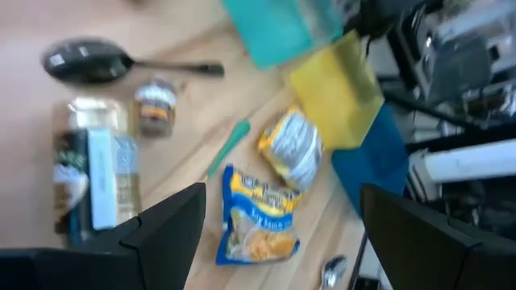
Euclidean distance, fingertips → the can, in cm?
14.8 cm
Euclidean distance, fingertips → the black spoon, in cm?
23.2 cm
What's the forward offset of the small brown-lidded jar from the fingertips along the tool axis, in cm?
14.8 cm
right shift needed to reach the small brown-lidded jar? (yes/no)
no
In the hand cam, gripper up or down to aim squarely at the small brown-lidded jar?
up
